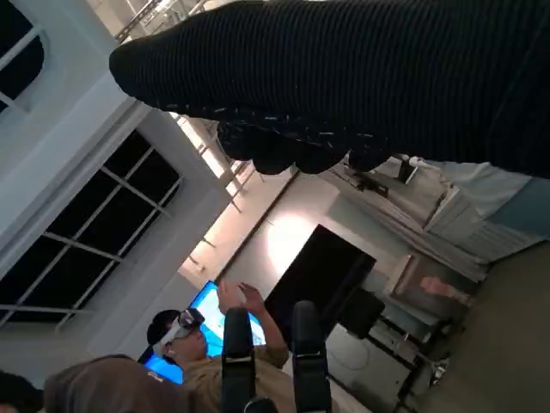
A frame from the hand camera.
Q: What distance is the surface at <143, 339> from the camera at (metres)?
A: About 3.43 metres
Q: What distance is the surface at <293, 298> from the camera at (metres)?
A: About 4.02 metres
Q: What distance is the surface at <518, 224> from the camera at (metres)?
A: About 1.00 metres
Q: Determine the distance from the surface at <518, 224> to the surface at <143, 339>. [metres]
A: About 3.40 metres
